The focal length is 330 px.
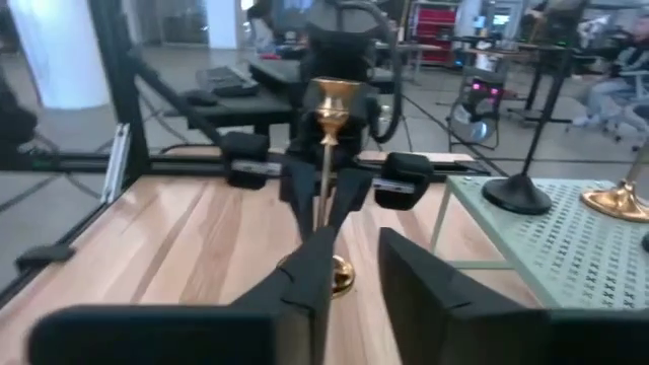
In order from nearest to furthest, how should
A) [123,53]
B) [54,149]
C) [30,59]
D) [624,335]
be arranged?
[624,335] < [123,53] < [54,149] < [30,59]

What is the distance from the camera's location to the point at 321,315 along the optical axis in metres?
0.07

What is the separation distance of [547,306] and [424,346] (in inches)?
8.85

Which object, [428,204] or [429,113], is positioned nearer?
[428,204]

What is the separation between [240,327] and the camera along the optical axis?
0.114 ft

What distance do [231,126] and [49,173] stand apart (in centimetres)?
42.9

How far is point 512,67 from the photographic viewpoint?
4.41 meters

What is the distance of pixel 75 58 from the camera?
3555 mm

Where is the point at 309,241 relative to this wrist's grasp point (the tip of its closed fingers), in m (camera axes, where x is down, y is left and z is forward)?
(-0.003, 0.015, -0.019)

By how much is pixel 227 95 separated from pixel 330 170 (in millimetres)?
842

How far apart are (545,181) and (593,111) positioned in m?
4.89

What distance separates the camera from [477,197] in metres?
0.36

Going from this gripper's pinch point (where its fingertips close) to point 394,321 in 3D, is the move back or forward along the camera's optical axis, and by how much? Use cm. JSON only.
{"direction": "back", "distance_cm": 2.4}

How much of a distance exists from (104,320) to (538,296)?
28.6cm

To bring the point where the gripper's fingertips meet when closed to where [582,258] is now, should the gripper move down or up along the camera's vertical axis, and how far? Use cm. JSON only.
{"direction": "down", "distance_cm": 4.3}

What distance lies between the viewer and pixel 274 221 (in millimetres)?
544

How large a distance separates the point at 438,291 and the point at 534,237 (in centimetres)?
28.9

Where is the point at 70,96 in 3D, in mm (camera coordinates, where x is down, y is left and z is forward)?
(-978, 2842, 3656)

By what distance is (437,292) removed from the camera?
6.3 centimetres

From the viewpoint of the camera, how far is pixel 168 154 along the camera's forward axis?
71.9 cm

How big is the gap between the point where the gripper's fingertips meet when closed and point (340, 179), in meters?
0.17

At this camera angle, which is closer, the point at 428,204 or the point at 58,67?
the point at 428,204

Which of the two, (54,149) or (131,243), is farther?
(54,149)

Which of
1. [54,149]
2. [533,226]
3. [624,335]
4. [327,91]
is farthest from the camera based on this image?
[54,149]

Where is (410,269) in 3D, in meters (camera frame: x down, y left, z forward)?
(0.019, -0.019, 0.073)

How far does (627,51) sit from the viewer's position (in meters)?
3.87

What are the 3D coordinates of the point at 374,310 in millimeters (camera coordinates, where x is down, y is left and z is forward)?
(149, -59, 387)
